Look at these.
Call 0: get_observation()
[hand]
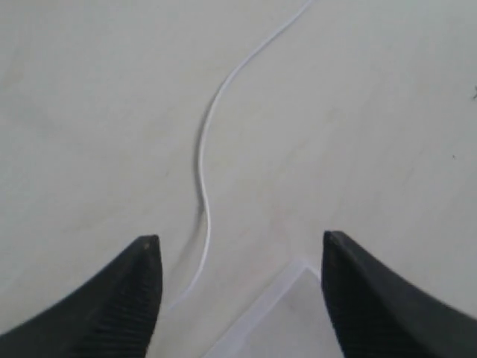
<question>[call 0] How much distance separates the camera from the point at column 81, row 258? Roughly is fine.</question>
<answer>0.16 m.</answer>
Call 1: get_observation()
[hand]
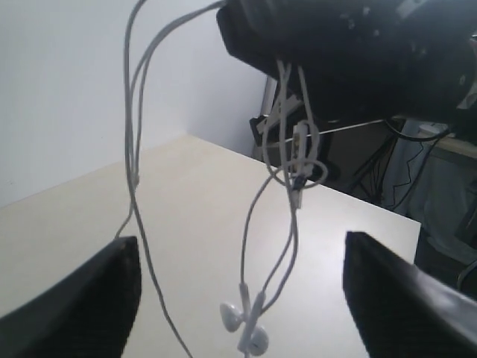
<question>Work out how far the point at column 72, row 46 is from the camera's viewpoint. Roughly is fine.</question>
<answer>0.69 m.</answer>
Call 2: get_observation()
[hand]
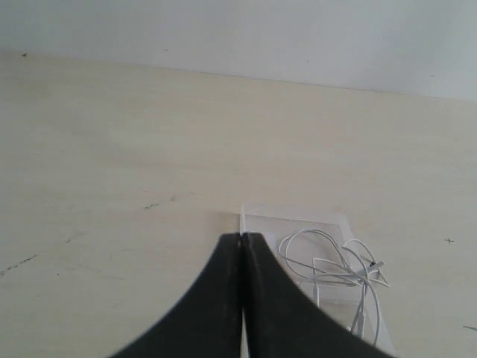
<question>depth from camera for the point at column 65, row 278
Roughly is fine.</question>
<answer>0.30 m.</answer>
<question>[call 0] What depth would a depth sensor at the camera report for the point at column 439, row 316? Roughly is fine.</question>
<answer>0.07 m.</answer>
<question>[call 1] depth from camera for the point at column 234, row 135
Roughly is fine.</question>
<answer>1.46 m.</answer>
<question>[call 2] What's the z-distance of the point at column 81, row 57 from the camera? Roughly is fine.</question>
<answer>0.62 m.</answer>
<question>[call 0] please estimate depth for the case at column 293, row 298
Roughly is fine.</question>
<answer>0.18 m.</answer>
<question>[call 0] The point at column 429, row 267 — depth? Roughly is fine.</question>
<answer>0.19 m.</answer>
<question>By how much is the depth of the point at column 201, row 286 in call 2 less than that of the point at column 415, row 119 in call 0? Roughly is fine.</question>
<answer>0.10 m.</answer>
